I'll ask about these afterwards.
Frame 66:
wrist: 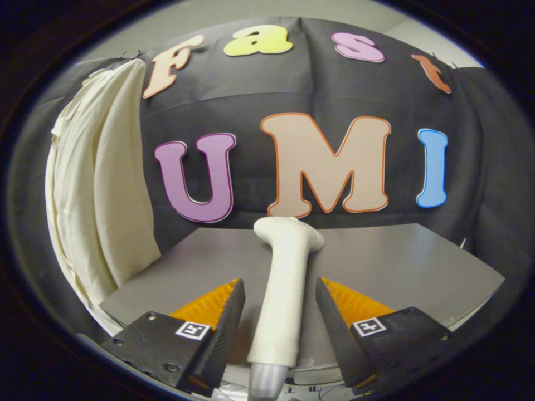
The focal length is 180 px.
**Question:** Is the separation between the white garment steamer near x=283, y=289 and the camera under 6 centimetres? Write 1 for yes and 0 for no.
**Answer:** 0

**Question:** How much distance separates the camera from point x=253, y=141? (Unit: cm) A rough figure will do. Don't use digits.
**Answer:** Forty-three centimetres

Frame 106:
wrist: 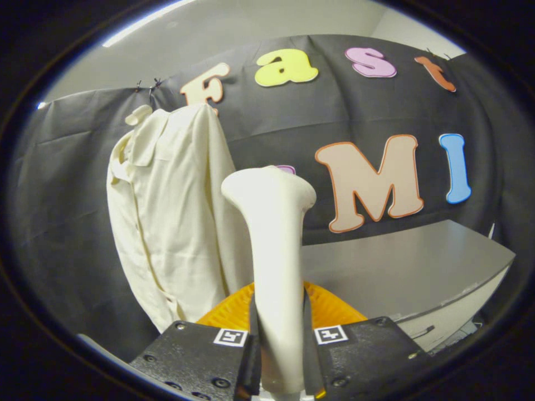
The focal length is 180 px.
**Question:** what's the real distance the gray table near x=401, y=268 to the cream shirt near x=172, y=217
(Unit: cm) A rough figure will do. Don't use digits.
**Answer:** Thirty-nine centimetres

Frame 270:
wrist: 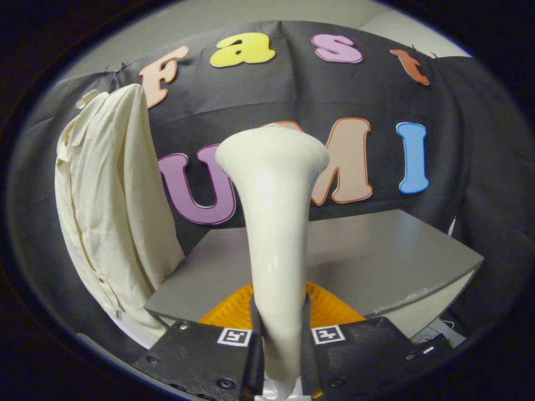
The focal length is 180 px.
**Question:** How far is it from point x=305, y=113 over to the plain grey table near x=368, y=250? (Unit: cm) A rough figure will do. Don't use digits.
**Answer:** Forty-three centimetres

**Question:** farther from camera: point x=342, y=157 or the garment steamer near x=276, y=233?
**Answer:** Point x=342, y=157

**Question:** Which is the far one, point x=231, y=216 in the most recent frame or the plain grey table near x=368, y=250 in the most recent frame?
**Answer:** Point x=231, y=216 in the most recent frame

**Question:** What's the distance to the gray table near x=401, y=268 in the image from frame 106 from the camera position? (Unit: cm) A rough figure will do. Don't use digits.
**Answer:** Twenty-four centimetres

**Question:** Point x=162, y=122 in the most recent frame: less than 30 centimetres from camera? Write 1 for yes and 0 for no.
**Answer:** 0

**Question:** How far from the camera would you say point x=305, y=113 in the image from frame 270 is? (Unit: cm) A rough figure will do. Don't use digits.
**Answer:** Forty-six centimetres

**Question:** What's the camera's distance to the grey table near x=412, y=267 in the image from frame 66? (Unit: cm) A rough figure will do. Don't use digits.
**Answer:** Eighteen centimetres

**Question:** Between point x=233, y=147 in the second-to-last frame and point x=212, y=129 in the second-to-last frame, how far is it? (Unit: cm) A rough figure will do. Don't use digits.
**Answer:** Thirty-three centimetres

